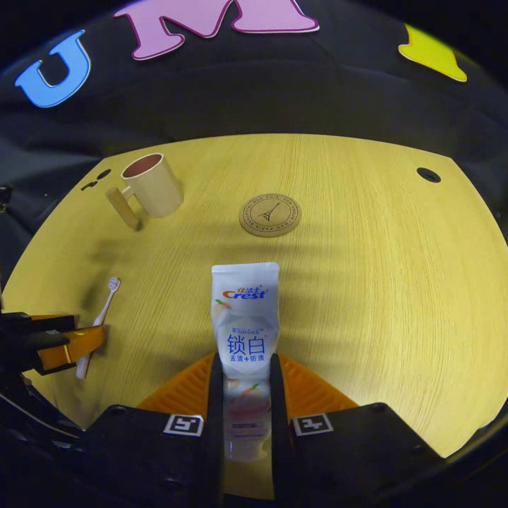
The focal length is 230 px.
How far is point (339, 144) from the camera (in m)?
0.421
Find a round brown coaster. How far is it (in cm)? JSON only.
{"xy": [269, 212], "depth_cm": 32.1}
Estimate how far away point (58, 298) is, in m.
0.304
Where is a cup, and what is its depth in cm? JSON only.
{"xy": [147, 175], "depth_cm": 29.4}
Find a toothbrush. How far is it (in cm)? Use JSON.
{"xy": [113, 281], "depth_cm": 28.7}
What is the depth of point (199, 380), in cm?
10.6
